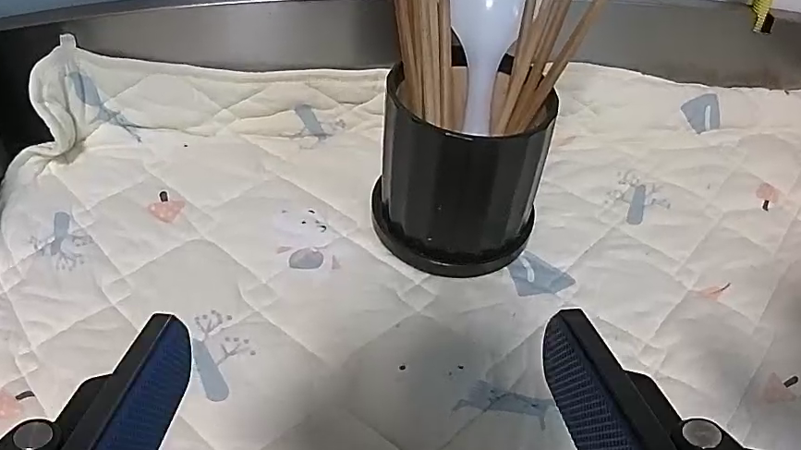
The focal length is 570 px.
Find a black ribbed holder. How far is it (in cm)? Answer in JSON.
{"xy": [453, 196], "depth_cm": 32.3}
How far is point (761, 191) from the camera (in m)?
0.41
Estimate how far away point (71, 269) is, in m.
0.35
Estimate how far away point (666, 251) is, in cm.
37.1
